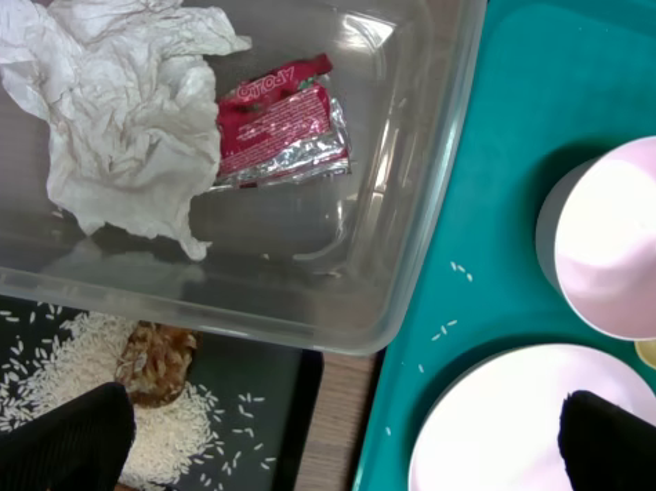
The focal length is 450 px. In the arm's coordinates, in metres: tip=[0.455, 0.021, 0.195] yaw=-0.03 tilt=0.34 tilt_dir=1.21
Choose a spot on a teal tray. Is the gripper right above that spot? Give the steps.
Teal tray: at (605, 71)
Going straight down, the gripper lands at: (311, 260)
Error right in the picture ~ 0.191 m
Error up in the picture ~ 0.126 m
Picture right, in the arm's axes = (cos(yaw), sin(yaw)) = (cos(-0.03), sin(-0.03)) = (1.000, -0.030)
Picture up, in the arm's axes = (-sin(yaw), cos(yaw)) = (0.030, 1.000)
Move = error right * picture right + error up * picture up = 0.191 * (1.000, -0.030) + 0.126 * (0.030, 1.000) = (0.195, 0.120) m
New position = tip + move = (0.455, 0.021) + (0.195, 0.120) = (0.650, 0.141) m
Distance to move = sqrt(0.195**2 + 0.120**2) = 0.229 m
Lined up (within 0.02 m)? 0.229 >= 0.02, so no
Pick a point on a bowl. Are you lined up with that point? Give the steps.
Bowl: at (642, 221)
Going straight down, the gripper lands at: (311, 260)
Error right in the picture ~ 0.225 m
Error up in the picture ~ 0.028 m
Picture right, in the arm's axes = (cos(yaw), sin(yaw)) = (cos(-0.03), sin(-0.03)) = (1.000, -0.030)
Picture up, in the arm's axes = (-sin(yaw), cos(yaw)) = (0.030, 1.000)
Move = error right * picture right + error up * picture up = 0.225 * (1.000, -0.030) + 0.028 * (0.030, 1.000) = (0.226, 0.021) m
New position = tip + move = (0.455, 0.021) + (0.226, 0.021) = (0.681, 0.042) m
Distance to move = sqrt(0.226**2 + 0.021**2) = 0.227 m
Lined up (within 0.02 m)? 0.227 >= 0.02, so no
